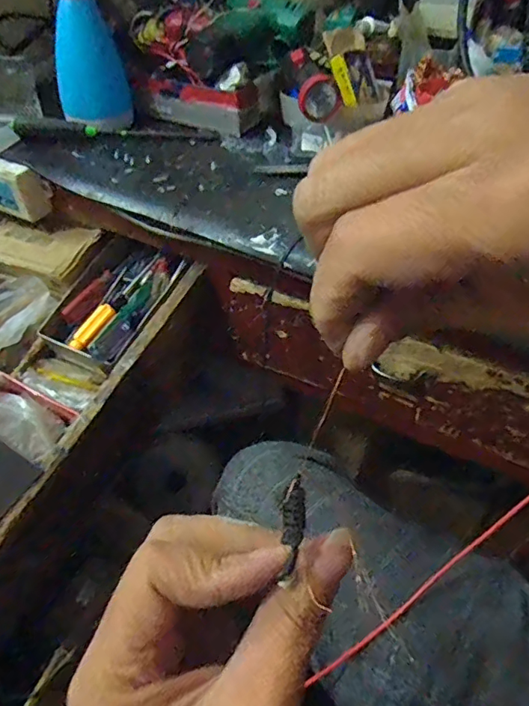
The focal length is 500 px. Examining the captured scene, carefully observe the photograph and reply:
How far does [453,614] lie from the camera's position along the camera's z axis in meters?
0.379

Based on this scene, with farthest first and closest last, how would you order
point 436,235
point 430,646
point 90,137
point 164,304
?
point 90,137 → point 164,304 → point 430,646 → point 436,235

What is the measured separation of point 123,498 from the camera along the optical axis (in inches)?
18.83

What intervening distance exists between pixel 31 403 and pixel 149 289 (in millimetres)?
171

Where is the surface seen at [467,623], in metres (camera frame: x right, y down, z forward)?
(0.153, 0.204, 0.374)

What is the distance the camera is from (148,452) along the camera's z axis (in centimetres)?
48.7

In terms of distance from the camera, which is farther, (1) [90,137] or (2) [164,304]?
(1) [90,137]

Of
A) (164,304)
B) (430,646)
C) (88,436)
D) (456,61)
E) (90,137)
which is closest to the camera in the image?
(430,646)

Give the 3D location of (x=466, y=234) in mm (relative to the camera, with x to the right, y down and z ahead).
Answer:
(45, -26, 111)

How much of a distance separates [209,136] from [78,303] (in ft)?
0.836

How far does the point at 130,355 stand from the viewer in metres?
0.496

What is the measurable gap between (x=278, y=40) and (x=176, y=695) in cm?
70.9

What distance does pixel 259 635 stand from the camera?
15.7cm

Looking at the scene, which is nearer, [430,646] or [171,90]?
[430,646]

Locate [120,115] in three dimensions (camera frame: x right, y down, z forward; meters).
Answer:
(-0.182, -0.298, 0.632)

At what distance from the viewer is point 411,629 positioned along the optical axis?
384 millimetres

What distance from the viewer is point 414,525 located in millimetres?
407

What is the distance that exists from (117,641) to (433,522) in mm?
316

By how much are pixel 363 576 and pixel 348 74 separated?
0.555 meters

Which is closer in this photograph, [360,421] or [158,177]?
[360,421]

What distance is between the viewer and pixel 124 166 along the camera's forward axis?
1.858 feet

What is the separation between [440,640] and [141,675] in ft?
1.020

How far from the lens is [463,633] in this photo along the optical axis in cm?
37.2
